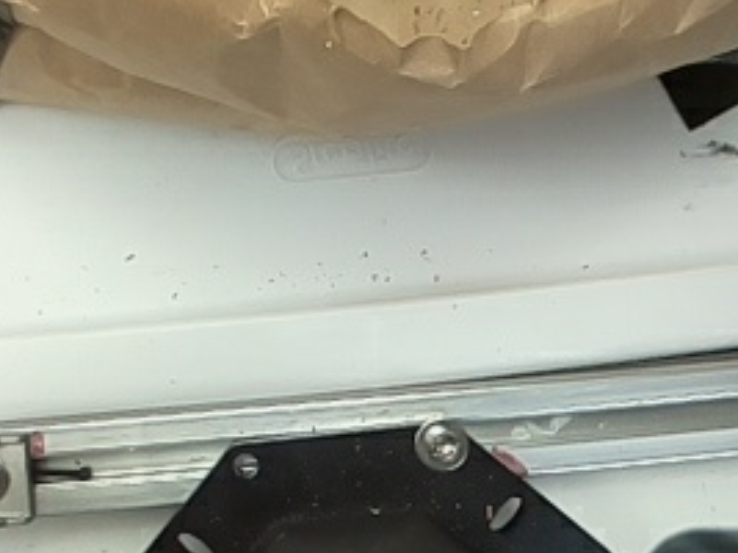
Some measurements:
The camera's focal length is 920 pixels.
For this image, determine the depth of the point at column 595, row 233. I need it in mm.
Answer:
About 297 mm.
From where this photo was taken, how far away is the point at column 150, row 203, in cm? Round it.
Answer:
About 28 cm.
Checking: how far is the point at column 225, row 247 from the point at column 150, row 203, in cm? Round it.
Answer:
About 3 cm.
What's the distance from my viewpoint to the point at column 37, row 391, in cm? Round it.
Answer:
About 27 cm.
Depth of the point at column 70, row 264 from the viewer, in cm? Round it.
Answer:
About 28 cm.
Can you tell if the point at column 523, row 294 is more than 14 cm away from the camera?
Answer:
Yep.
